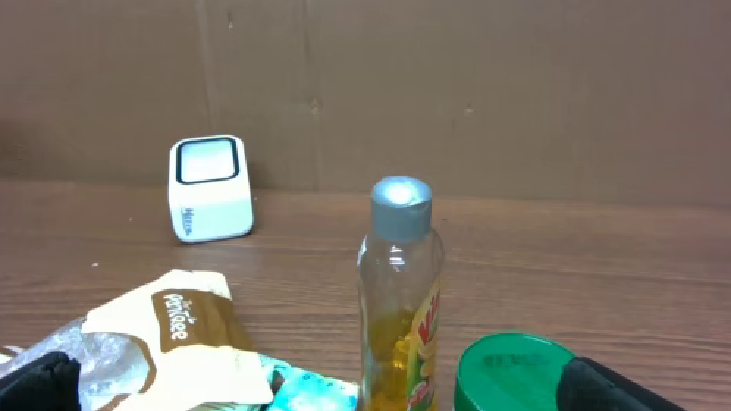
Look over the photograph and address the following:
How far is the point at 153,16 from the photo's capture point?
0.597 m

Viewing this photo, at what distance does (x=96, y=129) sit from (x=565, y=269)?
0.656 meters

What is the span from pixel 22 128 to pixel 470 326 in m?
0.734

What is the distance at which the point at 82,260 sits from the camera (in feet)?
1.640

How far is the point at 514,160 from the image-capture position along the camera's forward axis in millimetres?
587

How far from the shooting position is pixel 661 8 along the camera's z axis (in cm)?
49.5

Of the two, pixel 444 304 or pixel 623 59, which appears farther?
pixel 623 59

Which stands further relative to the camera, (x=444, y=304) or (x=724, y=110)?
(x=724, y=110)

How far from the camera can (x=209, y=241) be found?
53.2 cm

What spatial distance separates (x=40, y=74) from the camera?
66.3cm

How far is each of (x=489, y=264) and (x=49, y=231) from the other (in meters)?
0.524

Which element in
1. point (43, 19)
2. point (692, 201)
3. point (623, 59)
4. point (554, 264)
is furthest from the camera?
point (43, 19)

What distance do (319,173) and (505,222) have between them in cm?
24.6

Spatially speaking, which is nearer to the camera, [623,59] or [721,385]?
[721,385]

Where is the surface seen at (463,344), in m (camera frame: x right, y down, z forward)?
(0.075, 0.108, 0.376)

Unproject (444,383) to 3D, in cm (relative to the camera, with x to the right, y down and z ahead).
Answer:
(5.5, 12.6, 34.0)

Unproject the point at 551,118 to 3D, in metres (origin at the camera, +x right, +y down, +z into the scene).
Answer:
(0.211, -0.100, 0.558)

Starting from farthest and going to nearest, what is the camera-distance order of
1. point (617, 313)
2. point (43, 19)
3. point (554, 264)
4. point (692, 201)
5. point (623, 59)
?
point (43, 19) > point (692, 201) > point (623, 59) > point (554, 264) > point (617, 313)

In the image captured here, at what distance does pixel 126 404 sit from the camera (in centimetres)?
26.2

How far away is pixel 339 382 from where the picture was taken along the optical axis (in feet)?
1.006

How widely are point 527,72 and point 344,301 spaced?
328mm

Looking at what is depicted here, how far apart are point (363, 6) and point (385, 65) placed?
7.1 cm

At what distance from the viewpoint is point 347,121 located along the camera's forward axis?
1.985ft
